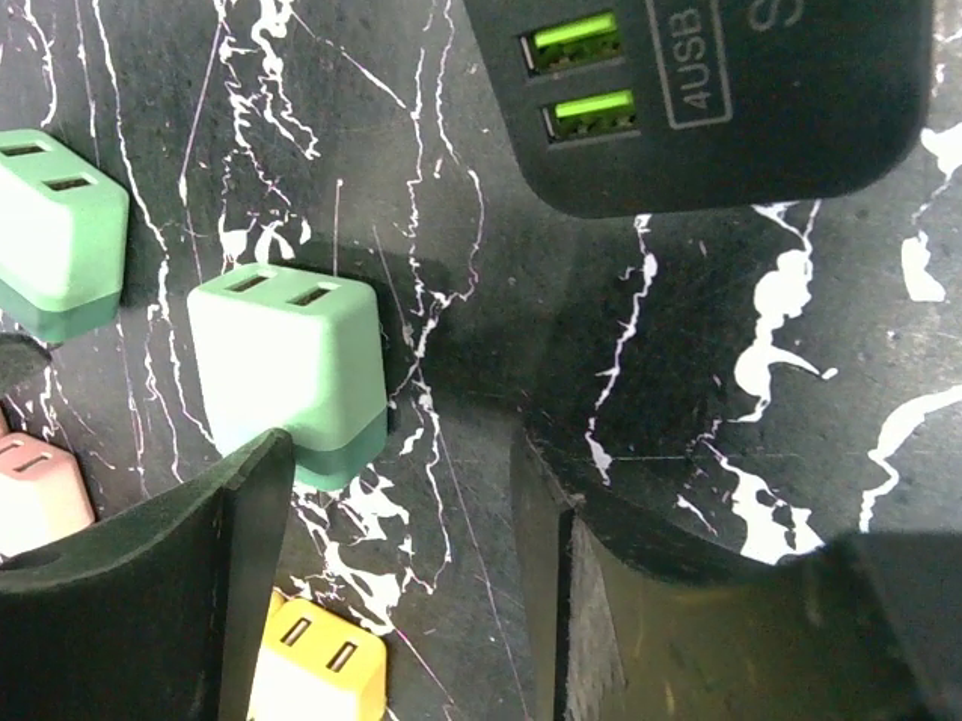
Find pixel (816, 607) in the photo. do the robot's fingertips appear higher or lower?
higher
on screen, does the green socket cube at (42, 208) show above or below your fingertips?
above
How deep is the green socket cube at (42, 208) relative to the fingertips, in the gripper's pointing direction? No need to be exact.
5 centimetres
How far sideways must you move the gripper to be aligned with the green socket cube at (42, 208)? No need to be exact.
9 centimetres left
